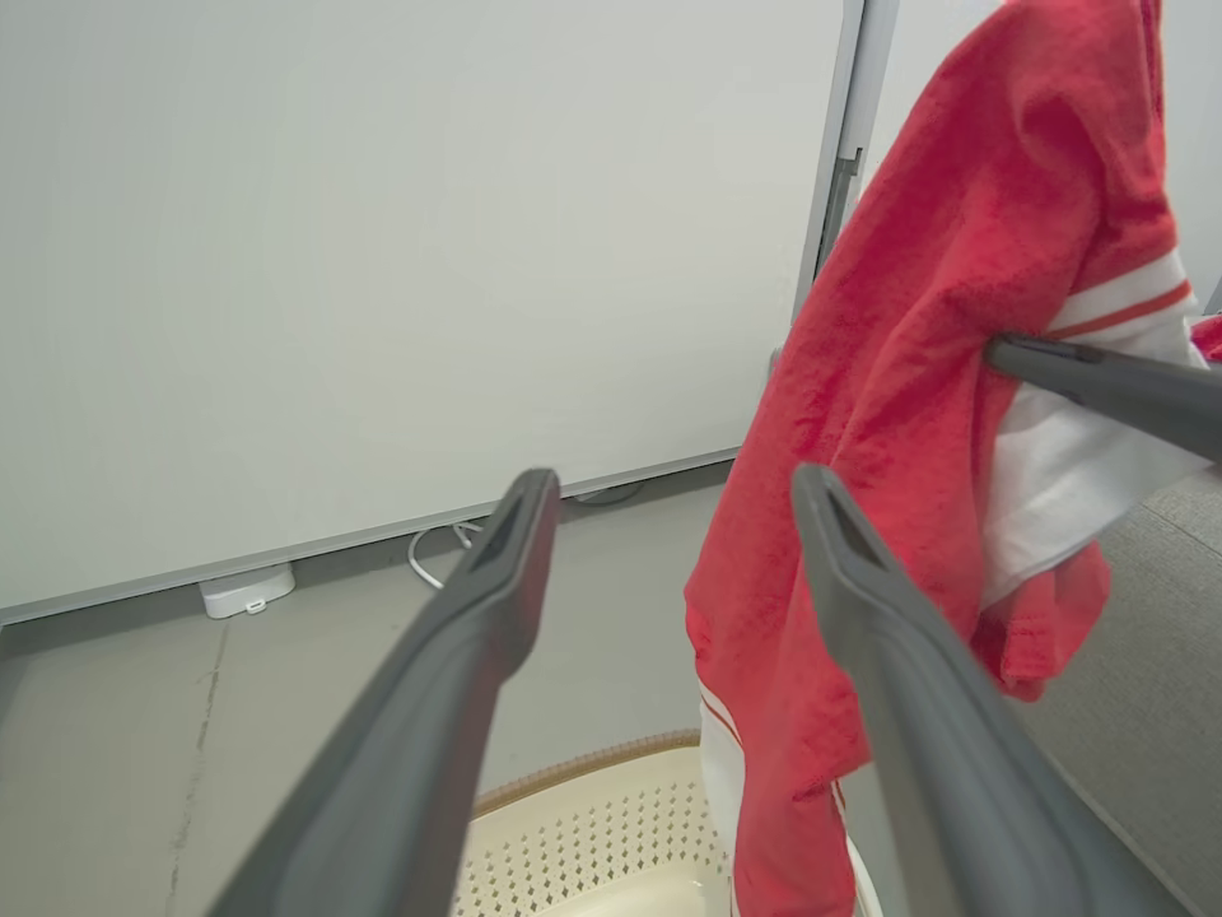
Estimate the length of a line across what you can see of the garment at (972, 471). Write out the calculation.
Real span ≈ 10.8 cm
Edge pixels: (779, 362), (1091, 539)
Span in the image = √((1091 − 779)² + (539 − 362)²) = 359 px
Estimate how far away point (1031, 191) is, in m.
0.15
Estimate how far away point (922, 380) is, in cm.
17.4
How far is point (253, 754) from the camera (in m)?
0.56
